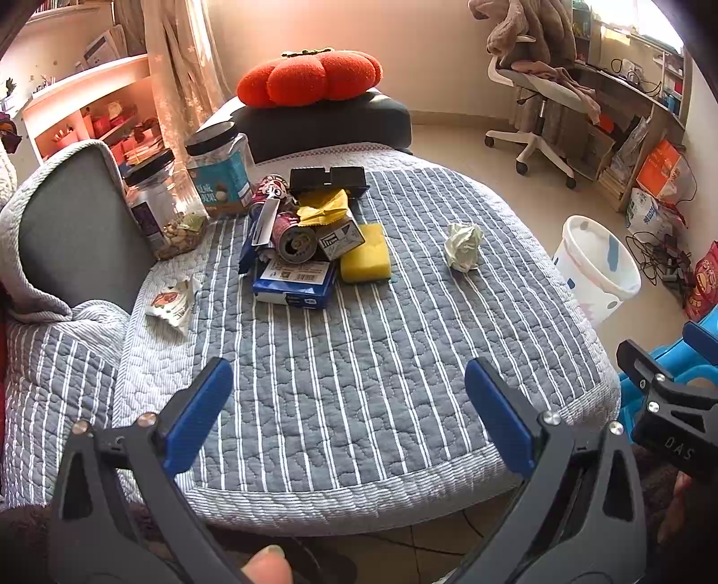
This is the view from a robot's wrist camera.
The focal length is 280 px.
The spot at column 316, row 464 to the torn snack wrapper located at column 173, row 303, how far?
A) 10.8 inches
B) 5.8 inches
A) 10.8 inches

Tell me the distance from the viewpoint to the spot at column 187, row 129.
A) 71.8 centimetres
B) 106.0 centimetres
B) 106.0 centimetres

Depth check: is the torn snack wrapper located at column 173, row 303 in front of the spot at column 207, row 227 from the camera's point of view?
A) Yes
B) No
A) Yes

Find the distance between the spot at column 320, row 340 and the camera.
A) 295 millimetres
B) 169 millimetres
A) 295 millimetres

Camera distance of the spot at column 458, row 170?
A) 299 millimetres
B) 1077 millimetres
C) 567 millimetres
B) 1077 millimetres

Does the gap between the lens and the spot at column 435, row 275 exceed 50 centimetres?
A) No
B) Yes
A) No

